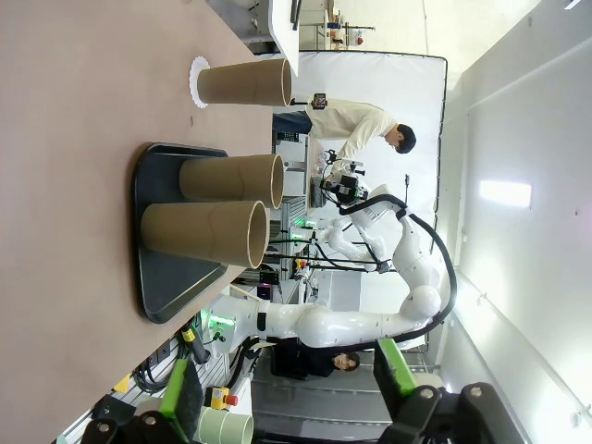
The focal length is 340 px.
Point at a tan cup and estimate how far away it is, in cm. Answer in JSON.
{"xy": [220, 231], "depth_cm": 38.8}
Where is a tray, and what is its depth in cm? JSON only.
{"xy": [169, 279], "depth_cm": 50.1}
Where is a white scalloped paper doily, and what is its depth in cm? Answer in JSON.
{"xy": [200, 64], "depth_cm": 54.0}
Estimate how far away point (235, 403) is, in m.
1.01
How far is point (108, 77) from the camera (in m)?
0.32
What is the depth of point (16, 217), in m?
0.22
